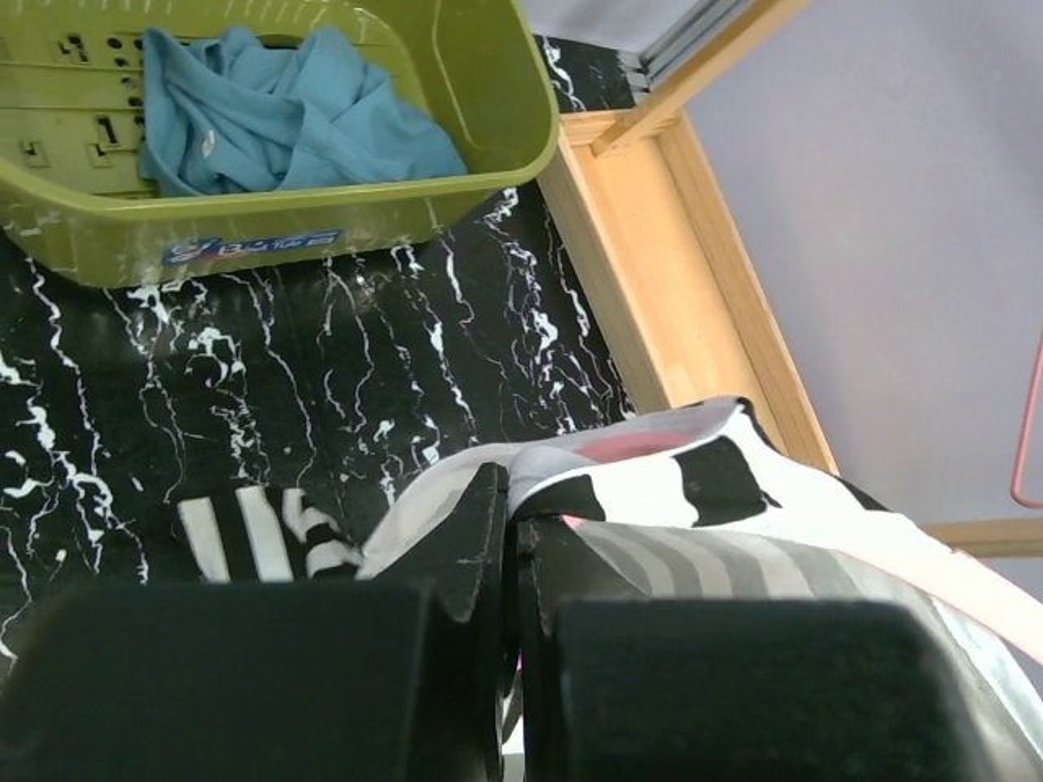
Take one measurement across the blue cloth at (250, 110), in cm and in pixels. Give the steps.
True span ≈ 19.6 cm
Edges: (146, 112), (411, 107)
Apparent span = √((411 - 146)² + (112 - 107)²) = 265 px
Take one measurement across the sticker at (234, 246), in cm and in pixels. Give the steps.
True span ≈ 11.5 cm
Edges: (166, 253), (336, 238)
Apparent span = √((336 - 166)² + (253 - 238)²) = 171 px
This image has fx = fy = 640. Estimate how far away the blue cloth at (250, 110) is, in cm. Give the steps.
Depth = focal length · true span / apparent span = 640 · 19.6 / 265 = 47.3 cm
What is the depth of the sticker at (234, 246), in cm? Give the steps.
Depth = focal length · true span / apparent span = 640 · 11.5 / 171 = 43.0 cm
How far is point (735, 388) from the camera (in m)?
0.80
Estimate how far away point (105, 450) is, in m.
0.43
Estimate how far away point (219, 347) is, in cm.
48.2
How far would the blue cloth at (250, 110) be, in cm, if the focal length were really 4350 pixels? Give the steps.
Depth = focal length · true span / apparent span = 4350 · 19.6 / 265 = 321.7 cm
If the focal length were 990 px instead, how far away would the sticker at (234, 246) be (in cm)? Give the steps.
Depth = focal length · true span / apparent span = 990 · 11.5 / 171 = 66.6 cm
